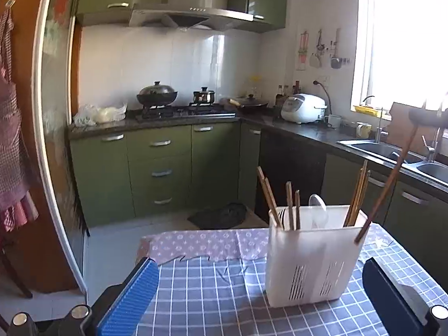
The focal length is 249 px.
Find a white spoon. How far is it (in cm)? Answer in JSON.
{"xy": [318, 207], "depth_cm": 37.1}
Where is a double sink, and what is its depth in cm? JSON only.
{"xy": [423, 161], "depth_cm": 107.5}
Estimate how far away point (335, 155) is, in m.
1.16
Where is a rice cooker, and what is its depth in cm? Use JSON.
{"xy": [302, 108], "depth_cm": 164.5}
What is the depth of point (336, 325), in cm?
34.1
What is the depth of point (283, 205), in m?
1.62
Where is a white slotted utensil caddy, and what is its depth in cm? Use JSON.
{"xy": [312, 256], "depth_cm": 33.1}
